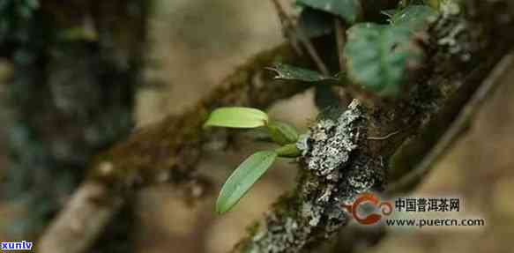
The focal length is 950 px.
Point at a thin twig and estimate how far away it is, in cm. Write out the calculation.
Pixel: (340, 42)
Endpoints: (338, 18), (343, 71)
Size in the image = √((343 − 338)² + (71 − 18)²) = 53 px
Actual size ≈ 2.9 cm
Depth = focal length × actual size / size in the image = 950 × 2.9 / 53 = 52.0 cm
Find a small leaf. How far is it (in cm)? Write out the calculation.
Pixel: (380, 56)
Endpoints: (348, 31), (405, 76)
Size in the image = √((405 − 348)² + (76 − 31)²) = 73 px
Actual size ≈ 2.8 cm
Depth = focal length × actual size / size in the image = 950 × 2.8 / 73 = 36.4 cm
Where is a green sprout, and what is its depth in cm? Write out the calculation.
Pixel: (256, 159)
Endpoints: (224, 212), (264, 113)
Size in the image = √((264 − 224)² + (212 − 113)²) = 107 px
Actual size ≈ 5.0 cm
Depth = focal length × actual size / size in the image = 950 × 5.0 / 107 = 44.4 cm
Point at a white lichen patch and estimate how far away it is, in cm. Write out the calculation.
Pixel: (331, 143)
Endpoints: (313, 169), (358, 101)
Size in the image = √((358 − 313)² + (169 − 101)²) = 82 px
Actual size ≈ 3.6 cm
Depth = focal length × actual size / size in the image = 950 × 3.6 / 82 = 41.7 cm
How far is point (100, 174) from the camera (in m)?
0.656
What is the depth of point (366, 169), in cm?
41.3
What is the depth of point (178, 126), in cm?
61.8
